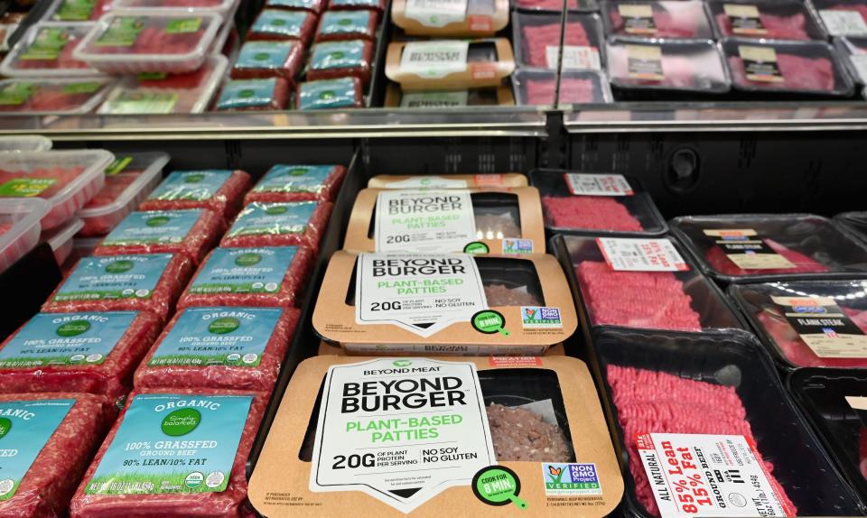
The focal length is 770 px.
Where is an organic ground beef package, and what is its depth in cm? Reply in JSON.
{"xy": [220, 349], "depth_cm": 59.3}
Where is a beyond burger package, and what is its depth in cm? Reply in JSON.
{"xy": [444, 303], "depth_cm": 61.3}
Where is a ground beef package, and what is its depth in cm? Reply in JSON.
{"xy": [124, 284], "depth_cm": 67.5}
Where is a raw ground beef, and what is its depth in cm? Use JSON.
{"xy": [223, 373], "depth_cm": 57.7}
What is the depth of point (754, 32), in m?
1.191
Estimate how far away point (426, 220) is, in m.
0.740
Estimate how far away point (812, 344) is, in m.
0.618
